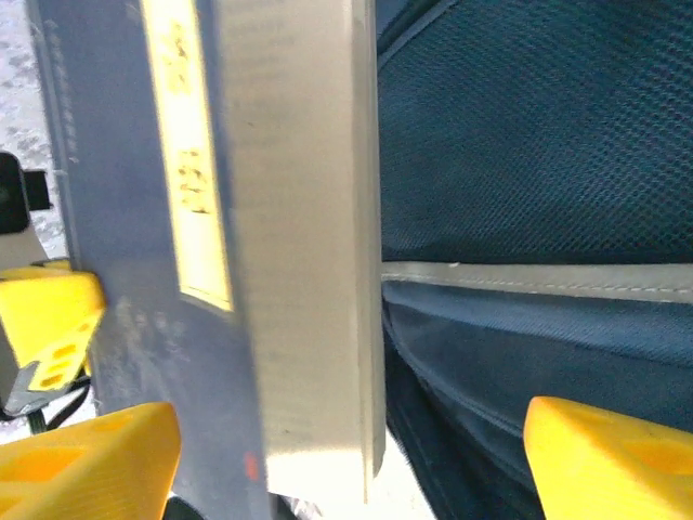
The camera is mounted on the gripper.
| pixel [244, 155] camera range | 9 centimetres |
| shallower of pixel [204, 35] and pixel [194, 351] | pixel [204, 35] |
| closer one (pixel [637, 426], pixel [469, 77]) | pixel [637, 426] |
| pixel [661, 347] vs pixel [484, 425] closest | pixel [661, 347] |
| Euclidean distance pixel [204, 35] to pixel [469, 77] | 10 centimetres |
